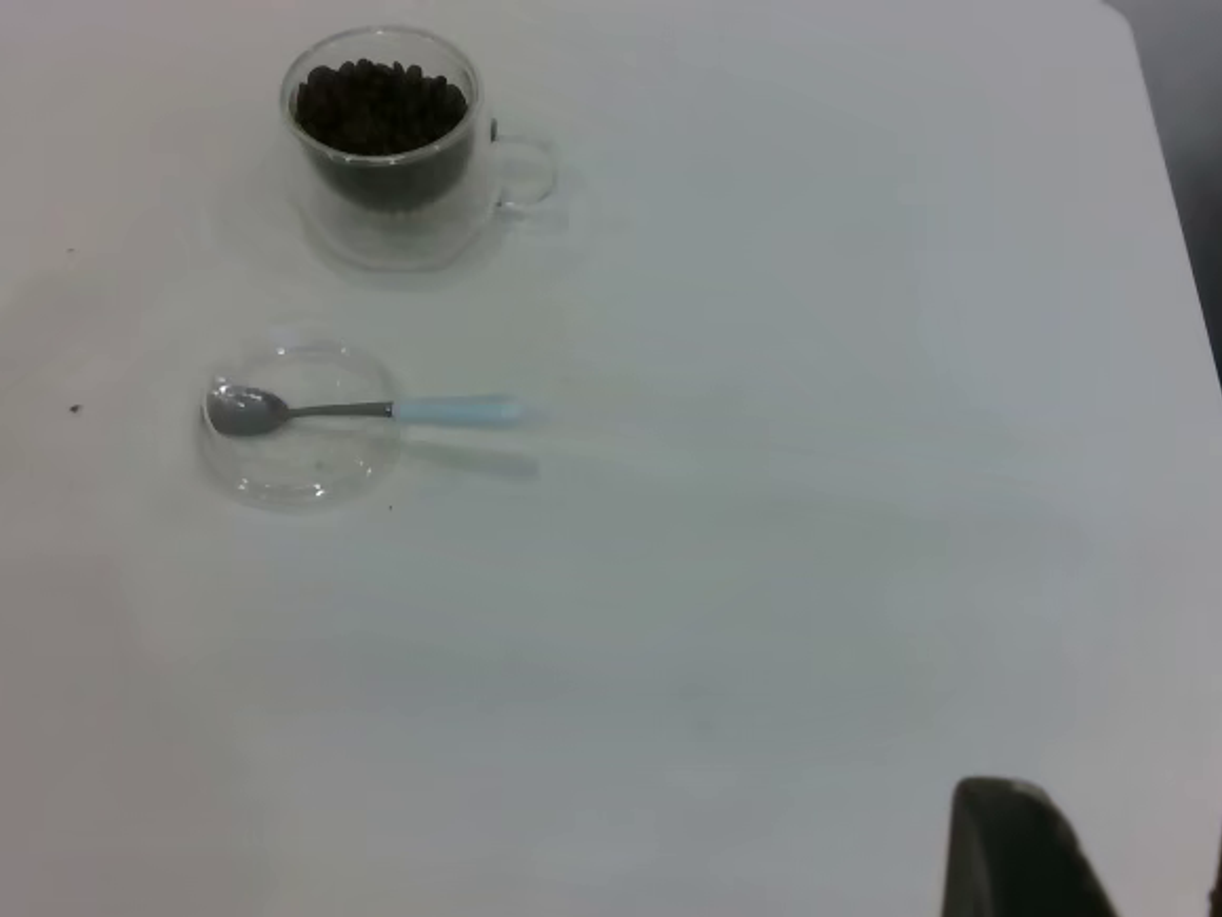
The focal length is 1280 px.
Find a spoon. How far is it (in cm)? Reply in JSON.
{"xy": [237, 410], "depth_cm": 55.6}
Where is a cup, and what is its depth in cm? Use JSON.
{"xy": [395, 211], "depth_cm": 58.5}
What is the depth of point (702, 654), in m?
0.511
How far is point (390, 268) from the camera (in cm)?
61.2
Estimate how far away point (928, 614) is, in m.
0.524
